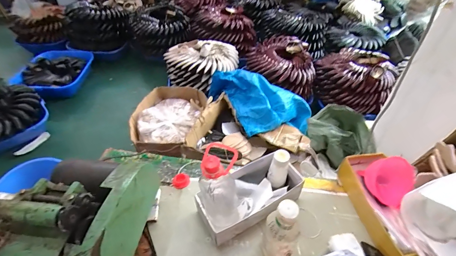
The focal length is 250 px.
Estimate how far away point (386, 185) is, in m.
0.64
